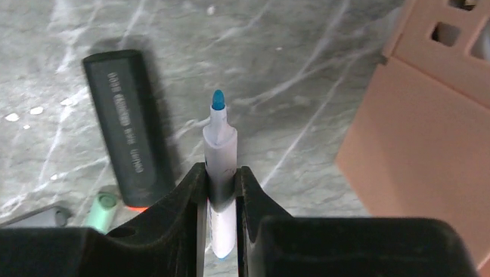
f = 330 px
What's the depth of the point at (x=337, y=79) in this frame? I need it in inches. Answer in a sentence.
From where the picture was taken, the point at (x=337, y=79) is about 6.3 in away.
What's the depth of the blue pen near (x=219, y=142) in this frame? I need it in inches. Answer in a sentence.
From where the picture was taken, the blue pen near (x=219, y=142) is about 4.9 in away.
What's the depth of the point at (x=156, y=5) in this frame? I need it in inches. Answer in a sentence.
From where the picture was taken, the point at (x=156, y=5) is about 5.0 in away.
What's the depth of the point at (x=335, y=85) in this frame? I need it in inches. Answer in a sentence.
From where the picture was taken, the point at (x=335, y=85) is about 6.4 in away.
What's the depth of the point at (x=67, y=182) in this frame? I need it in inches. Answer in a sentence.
From where the picture was taken, the point at (x=67, y=182) is about 6.3 in away.
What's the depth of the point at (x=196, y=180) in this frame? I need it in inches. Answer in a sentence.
From where the picture was taken, the point at (x=196, y=180) is about 4.8 in away.
